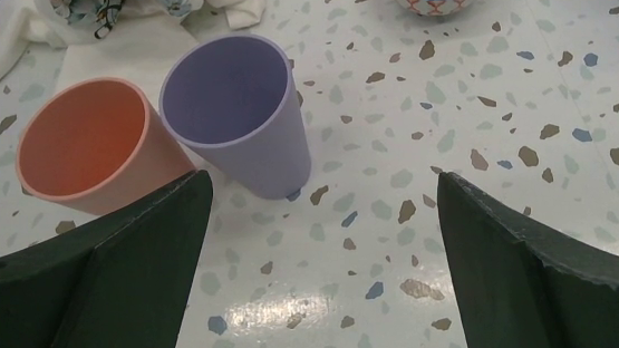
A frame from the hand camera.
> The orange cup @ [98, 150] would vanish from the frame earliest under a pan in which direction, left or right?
Right.
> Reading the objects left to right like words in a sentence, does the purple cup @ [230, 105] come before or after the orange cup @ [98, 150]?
After.
